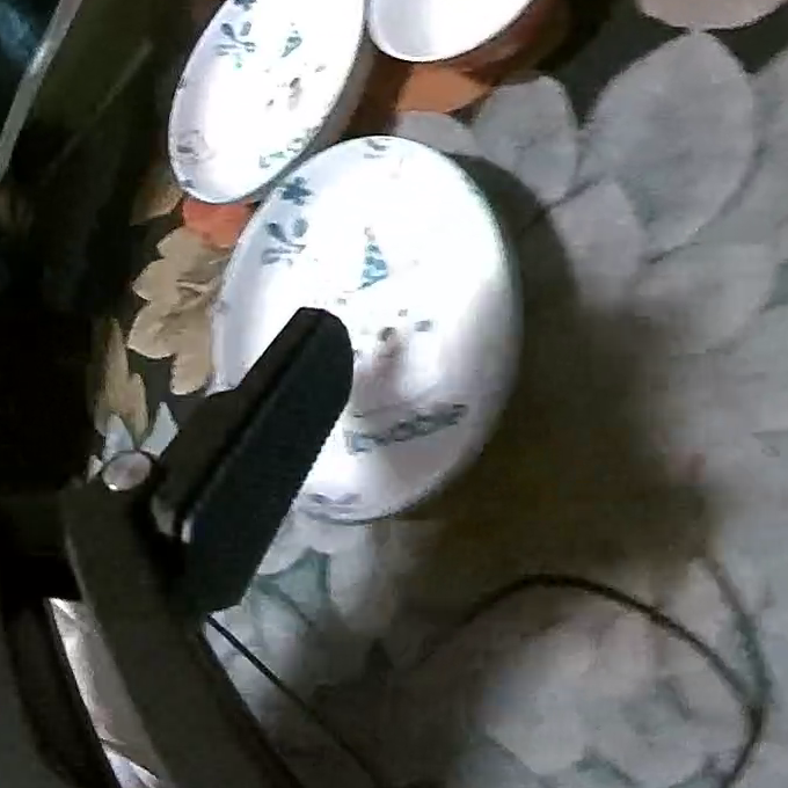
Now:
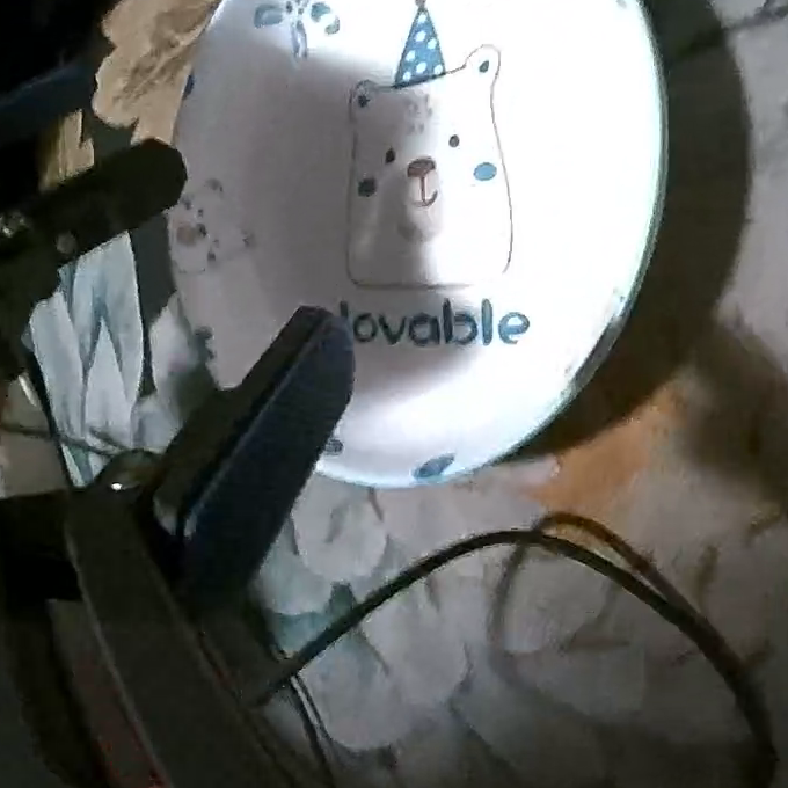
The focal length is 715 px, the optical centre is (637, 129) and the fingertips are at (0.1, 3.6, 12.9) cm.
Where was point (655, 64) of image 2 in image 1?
[506, 241]
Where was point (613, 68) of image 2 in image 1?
[482, 249]
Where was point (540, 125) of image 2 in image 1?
[449, 291]
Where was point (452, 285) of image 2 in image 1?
[415, 400]
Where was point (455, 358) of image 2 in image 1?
[423, 444]
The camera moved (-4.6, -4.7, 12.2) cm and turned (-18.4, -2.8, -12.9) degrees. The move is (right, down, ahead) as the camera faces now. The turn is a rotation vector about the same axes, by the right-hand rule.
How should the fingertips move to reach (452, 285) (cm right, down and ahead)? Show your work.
Match in image 1: (415, 400)
Lens distortion: too large to triangulate
Depth by eye ~ 20.5 cm
Right of the camera ~ -5.5 cm
Down from the camera ~ 4.7 cm
From the fingertips = (right, down, depth) - fingertips = (-5.5, 4.7, 20.5) - (0.1, 3.6, 12.9) = (-5.6, 1.1, 7.6) cm
Between the fingers? no
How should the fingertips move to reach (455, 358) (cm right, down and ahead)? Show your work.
Match in image 1: (423, 444)
Lens distortion: too large to triangulate
Depth by eye ~ 19.8 cm
Right of the camera ~ -5.3 cm
Down from the camera ~ 6.7 cm
From the fingertips = (right, down, depth) - fingertips = (-5.3, 6.7, 19.8) - (0.1, 3.6, 12.9) = (-5.4, 3.1, 6.9) cm
Between the fingers? no
